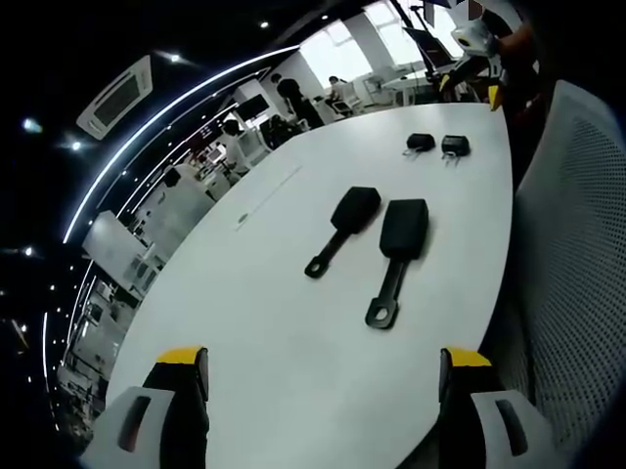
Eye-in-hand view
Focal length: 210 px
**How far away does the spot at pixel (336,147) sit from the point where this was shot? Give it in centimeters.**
58.6 cm

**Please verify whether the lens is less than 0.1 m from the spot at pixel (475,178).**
No

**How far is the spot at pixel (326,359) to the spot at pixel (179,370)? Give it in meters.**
0.155 m

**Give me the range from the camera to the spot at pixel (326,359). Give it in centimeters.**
19.1 cm

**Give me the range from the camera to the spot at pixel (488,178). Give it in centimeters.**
21.9 cm

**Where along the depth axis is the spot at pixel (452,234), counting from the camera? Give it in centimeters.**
20.6 cm

